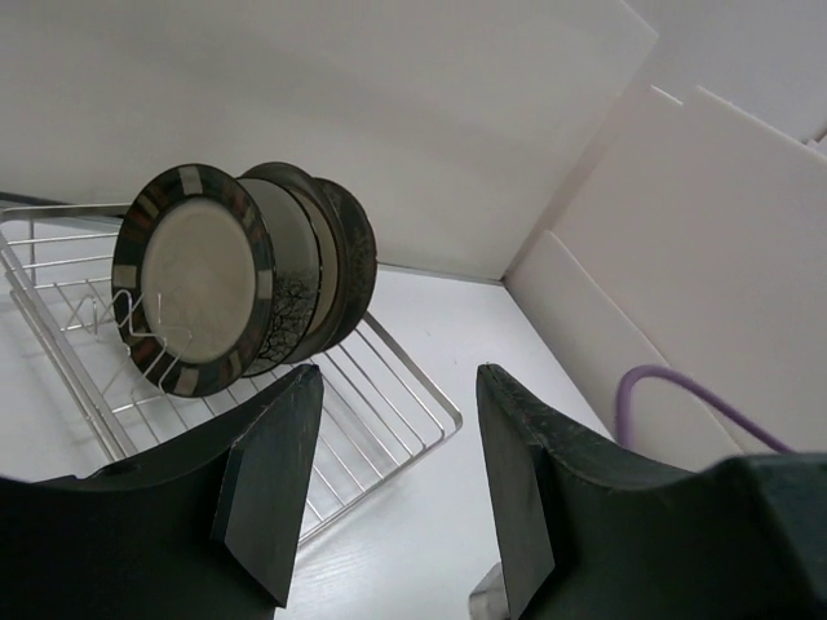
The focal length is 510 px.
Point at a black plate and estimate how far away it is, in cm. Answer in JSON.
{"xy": [178, 186], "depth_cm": 47.8}
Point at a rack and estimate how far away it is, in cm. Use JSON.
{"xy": [385, 413], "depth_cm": 65.6}
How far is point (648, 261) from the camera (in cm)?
90.3
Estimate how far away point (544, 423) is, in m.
0.095
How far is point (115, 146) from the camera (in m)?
0.616
